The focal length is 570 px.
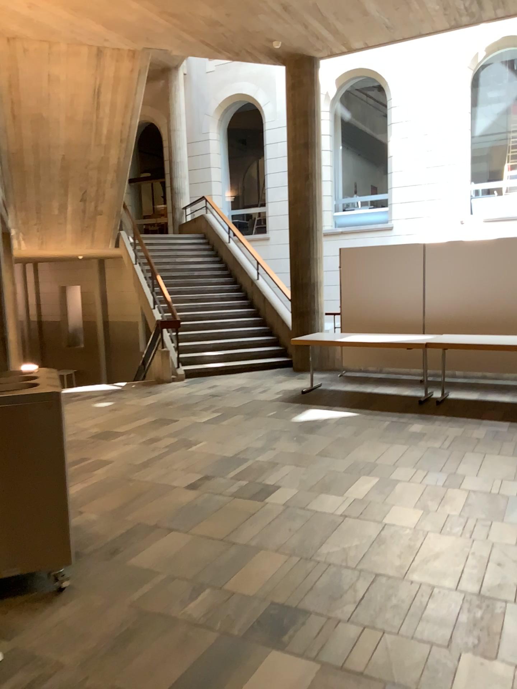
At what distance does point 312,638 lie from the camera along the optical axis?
94.3 inches

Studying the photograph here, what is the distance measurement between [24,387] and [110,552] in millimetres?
1040

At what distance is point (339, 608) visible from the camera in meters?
2.60

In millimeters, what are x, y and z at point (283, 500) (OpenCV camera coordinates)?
(171, 1104, 3855)

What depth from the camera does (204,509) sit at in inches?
148

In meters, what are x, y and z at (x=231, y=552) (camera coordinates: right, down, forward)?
(-0.14, 1.19, 3.17)

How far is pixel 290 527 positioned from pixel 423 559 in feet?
2.63

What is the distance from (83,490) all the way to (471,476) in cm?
282

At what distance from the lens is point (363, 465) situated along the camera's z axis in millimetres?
4461

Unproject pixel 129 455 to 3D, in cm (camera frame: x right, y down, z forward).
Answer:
(-111, 102, 494)

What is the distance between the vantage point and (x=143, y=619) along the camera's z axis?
2557mm

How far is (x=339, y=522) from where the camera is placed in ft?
11.5

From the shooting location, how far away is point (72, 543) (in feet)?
10.9

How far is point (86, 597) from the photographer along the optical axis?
8.99 ft

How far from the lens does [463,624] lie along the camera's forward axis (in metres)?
2.45
